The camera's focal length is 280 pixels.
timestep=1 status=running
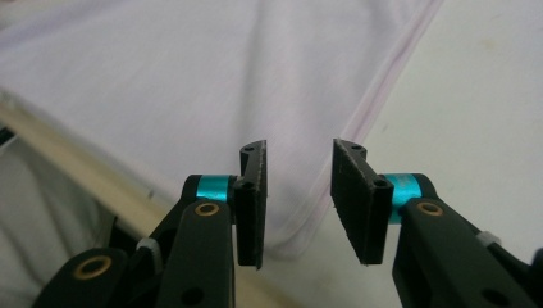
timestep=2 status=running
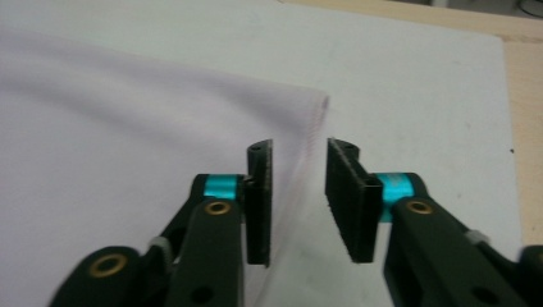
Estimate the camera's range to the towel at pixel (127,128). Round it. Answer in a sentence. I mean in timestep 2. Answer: The towel at pixel (127,128) is at a depth of 19 centimeters.
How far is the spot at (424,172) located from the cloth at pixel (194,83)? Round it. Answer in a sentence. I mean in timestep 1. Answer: The distance separating the spot at (424,172) and the cloth at pixel (194,83) is roughly 16 centimeters.
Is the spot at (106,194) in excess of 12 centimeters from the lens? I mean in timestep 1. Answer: Yes
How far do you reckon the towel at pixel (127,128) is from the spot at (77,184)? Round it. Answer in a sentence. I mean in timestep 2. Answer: The segment joining the towel at pixel (127,128) and the spot at (77,184) has a length of 5 centimeters.
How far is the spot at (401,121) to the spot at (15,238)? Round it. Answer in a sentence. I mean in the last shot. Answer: Between the spot at (401,121) and the spot at (15,238), the distance is 23 centimeters.
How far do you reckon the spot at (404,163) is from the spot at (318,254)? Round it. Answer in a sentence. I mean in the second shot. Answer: A straight line from the spot at (404,163) to the spot at (318,254) would be 7 centimeters long.
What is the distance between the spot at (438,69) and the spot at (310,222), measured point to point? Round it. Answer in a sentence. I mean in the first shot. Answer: The estimated distance from the spot at (310,222) to the spot at (438,69) is 13 centimeters.
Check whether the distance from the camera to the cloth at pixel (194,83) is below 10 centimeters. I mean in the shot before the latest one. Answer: No
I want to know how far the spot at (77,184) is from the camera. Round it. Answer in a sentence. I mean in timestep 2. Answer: The spot at (77,184) lies at roughly 16 centimeters from the camera.
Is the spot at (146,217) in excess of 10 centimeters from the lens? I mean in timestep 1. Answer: Yes
